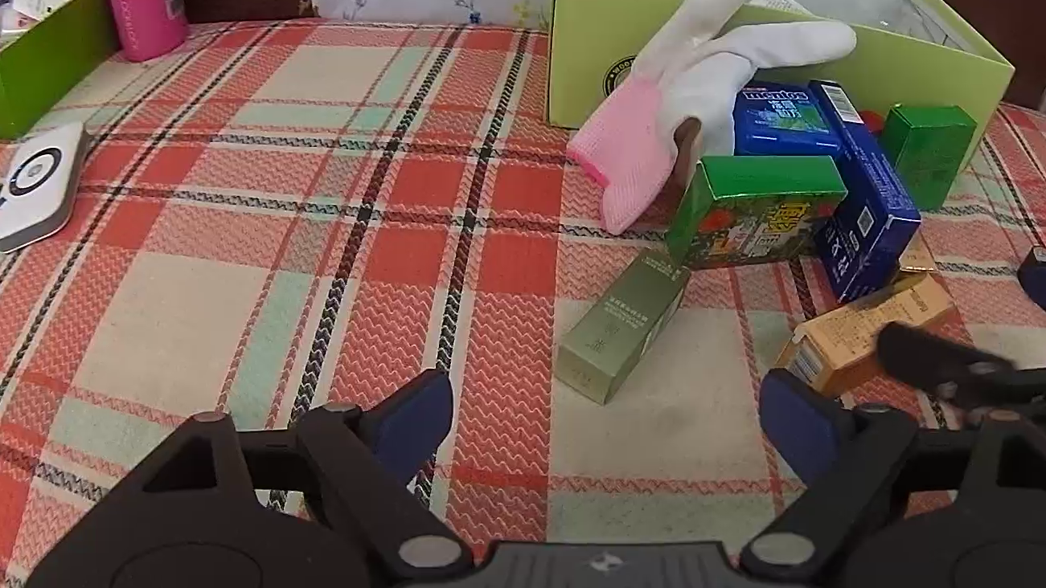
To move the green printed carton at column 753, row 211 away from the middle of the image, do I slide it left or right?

right

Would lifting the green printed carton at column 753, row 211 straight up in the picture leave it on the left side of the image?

no

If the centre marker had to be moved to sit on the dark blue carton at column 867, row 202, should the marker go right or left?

right

